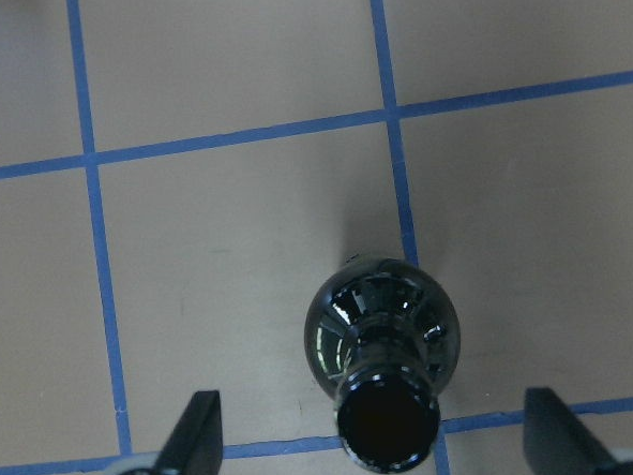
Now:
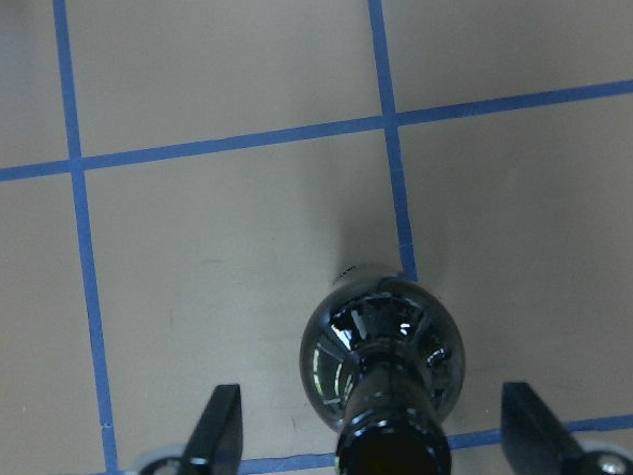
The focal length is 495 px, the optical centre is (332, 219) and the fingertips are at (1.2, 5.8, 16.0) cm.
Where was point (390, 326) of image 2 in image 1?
[388, 302]
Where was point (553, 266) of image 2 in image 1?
[552, 254]
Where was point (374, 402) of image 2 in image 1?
[370, 361]
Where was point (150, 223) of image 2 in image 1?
[161, 215]
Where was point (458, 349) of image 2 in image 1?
[454, 327]
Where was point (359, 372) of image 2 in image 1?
[358, 345]
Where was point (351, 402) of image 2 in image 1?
[350, 367]
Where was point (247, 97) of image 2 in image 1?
[253, 92]
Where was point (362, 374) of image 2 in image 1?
[361, 347]
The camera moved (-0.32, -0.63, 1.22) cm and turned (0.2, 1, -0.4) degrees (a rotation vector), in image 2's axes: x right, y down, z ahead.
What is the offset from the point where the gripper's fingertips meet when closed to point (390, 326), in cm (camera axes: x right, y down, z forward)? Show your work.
Match in image 1: (388, 302)
Lens distortion: small
Corrected for the turn = (388, 302) rotated by (-0.2, -1, 0.4) degrees = (379, 304)
Parallax in y = 304 − 326 = -22 px
Pixels from centre = 304 − 219 = 85 px
Depth = (focal length × move down − pixels from centre × move ahead) / parallax = (495 × (-0.63) − 85 × 1.22) / (-22) = (-311.85 − 103.7) / (-22) = -415.55 / (-22) = 18.9 cm
Right of the camera = (x − centre x) × depth / focal length = (390 − 332) × 18.9 / 495 = 2.2 cm
Down from the camera = (y − centre y) × depth / focal length = (326 − 219) × 18.9 / 495 = 4.1 cm
From the fingertips = (right, down, depth) − fingertips = (2.2, 4.1, 18.9) − (1.2, 5.8, 16.0) = (1.0, -1.7, 2.9) cm
Would closing now pinch that exact spot? no
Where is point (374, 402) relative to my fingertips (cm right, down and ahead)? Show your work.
Match in image 1: (370, 361)
Lens distortion: small
Corrected for the turn = (370, 361) rotated by (-0.2, -1, 0.4) degrees = (360, 363)
Parallax in y = 363 − 402 = -39 px
Pixels from centre = 363 − 219 = 144 px
Depth = (focal length × move down − pixels from centre × move ahead) / parallax = (495 × (-0.63) − 144 × 1.22) / (-39) = (-311.85 − 175.68) / (-39) = -487.53 / (-39) = 12.5 cm
Right of the camera = (x − centre x) × depth / focal length = (374 − 332) × 12.5 / 495 = 1.1 cm
Down from the camera = (y − centre y) × depth / focal length = (402 − 219) × 12.5 / 495 = 4.6 cm
From the fingertips = (right, down, depth) − fingertips = (1.1, 4.6, 12.5) − (1.2, 5.8, 16.0) = (-0.1, -1.2, -3.5) cm
Would closing now pinch that exact spot? maybe
